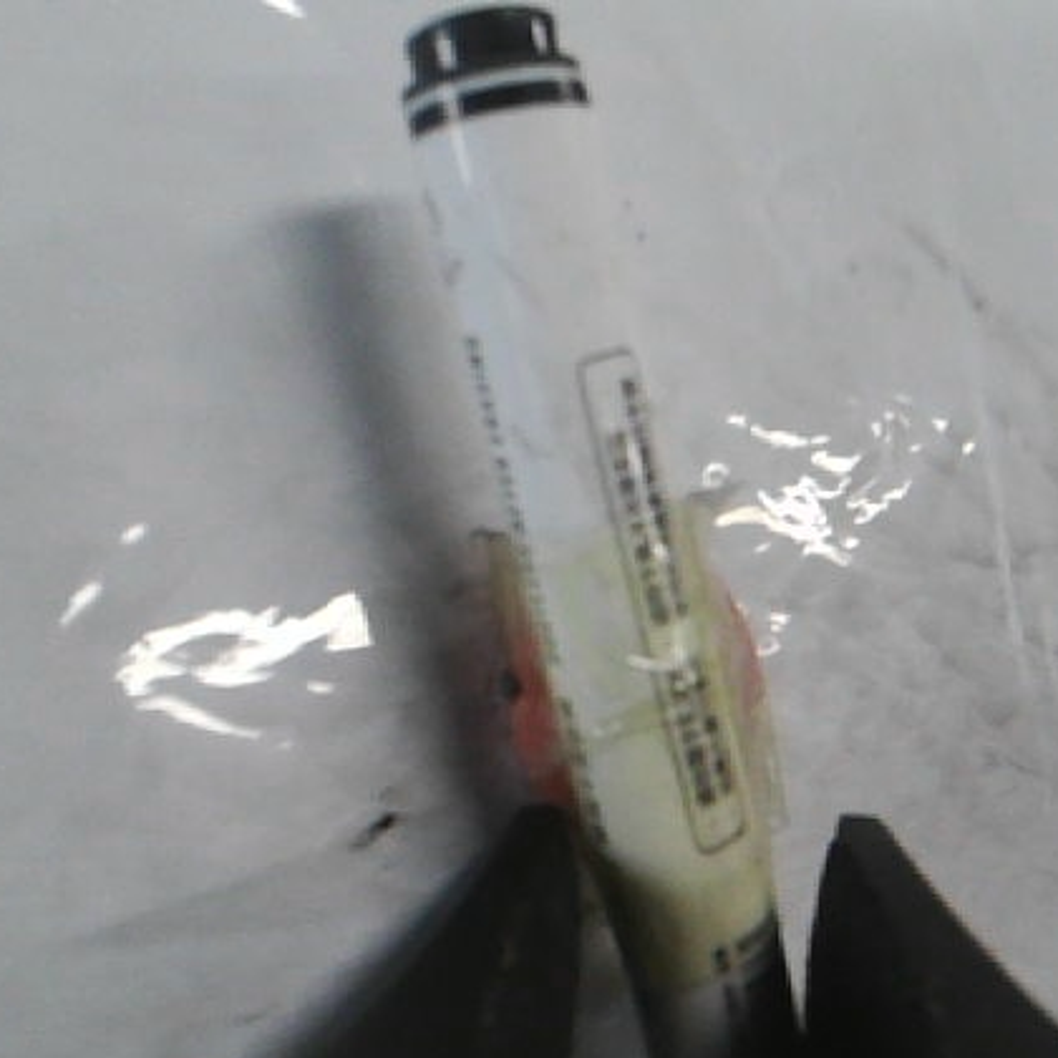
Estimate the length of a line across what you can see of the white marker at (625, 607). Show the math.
Physical size ≈ 1.5 cm
Edges: (537, 630), (715, 584)
Size in the image = √((715 − 537)² + (630 − 584)²) = 184 px
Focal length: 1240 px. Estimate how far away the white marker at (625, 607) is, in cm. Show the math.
Depth = focal length × physical size / size in the image = 1240 × 1.5 / 184 = 10.1 cm
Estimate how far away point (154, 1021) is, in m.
0.107
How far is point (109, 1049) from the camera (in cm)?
10.5
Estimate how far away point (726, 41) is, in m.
0.147
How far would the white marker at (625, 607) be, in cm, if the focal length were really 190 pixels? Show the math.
Depth = focal length × physical size / size in the image = 190 × 1.5 / 184 = 1.5 cm
